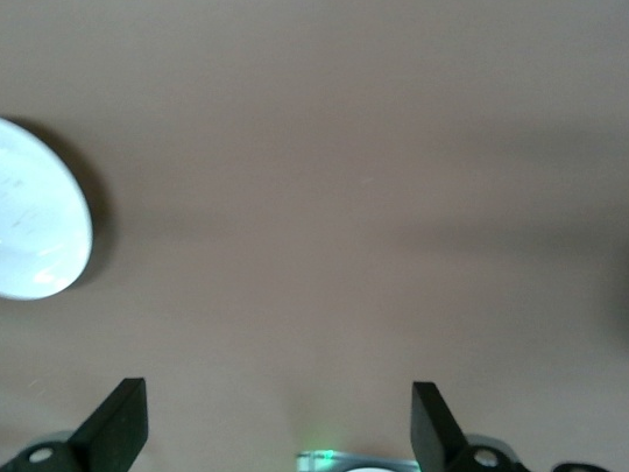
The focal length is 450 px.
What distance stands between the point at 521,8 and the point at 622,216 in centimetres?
23.0

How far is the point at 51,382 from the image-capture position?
0.653 metres

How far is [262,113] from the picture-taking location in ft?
1.488

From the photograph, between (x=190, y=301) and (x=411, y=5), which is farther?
(x=190, y=301)

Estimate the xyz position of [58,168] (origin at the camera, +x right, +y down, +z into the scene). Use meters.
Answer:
(-0.274, -0.073, 0.477)

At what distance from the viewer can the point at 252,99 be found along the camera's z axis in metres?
0.449

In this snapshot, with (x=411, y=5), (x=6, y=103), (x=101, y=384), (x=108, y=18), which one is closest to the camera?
(x=411, y=5)

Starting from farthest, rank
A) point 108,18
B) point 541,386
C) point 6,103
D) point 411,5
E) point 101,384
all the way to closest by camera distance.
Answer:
point 101,384 > point 541,386 > point 6,103 > point 108,18 > point 411,5

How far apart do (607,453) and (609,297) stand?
0.770 ft

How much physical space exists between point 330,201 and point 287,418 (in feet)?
1.069

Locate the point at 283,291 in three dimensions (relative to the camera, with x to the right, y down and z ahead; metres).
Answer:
(-0.037, 0.066, 0.539)

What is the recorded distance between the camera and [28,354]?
63.6cm

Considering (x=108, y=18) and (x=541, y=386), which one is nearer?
(x=108, y=18)

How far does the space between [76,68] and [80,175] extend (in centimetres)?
11.8

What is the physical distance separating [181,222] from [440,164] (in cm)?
29.3

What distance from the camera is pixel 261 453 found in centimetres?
65.9

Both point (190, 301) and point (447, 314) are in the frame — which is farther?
point (190, 301)

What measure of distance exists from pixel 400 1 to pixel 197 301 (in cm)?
40.0

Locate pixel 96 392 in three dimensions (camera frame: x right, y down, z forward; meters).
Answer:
(-0.316, 0.226, 0.650)

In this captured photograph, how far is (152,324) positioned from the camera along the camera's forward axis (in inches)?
23.02

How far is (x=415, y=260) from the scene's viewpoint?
0.501 metres

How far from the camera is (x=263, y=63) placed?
433mm

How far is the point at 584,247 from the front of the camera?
0.470 metres
